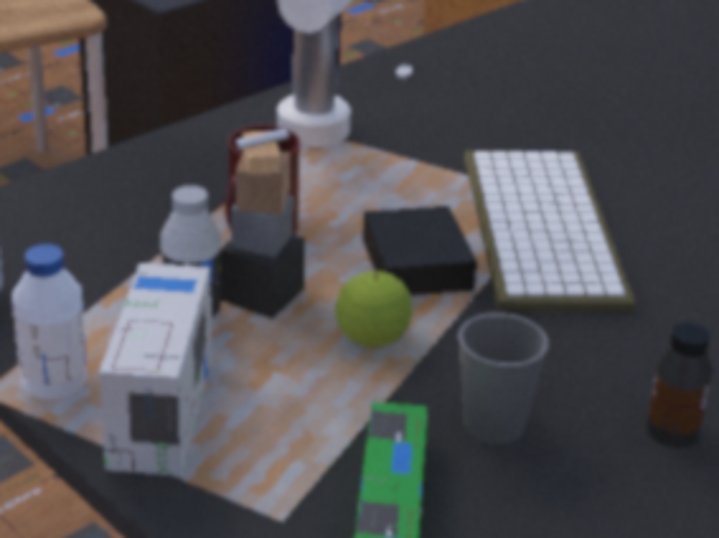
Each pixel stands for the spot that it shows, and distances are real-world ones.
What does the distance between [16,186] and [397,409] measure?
0.570 meters

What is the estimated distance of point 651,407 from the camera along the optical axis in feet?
3.818

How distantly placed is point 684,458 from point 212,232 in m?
0.445

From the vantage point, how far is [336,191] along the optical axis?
1.494 metres

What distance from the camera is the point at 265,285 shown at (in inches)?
50.13

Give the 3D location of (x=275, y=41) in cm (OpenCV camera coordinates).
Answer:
(-17.1, -46.2, 277.4)

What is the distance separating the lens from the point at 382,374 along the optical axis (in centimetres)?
122.7

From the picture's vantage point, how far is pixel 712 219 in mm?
1478

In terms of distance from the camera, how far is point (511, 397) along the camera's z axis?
112.3 centimetres

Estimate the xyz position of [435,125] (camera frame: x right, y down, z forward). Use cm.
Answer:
(9.1, -17.1, 163.9)

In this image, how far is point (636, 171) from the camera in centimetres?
156.2

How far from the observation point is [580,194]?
148.0cm
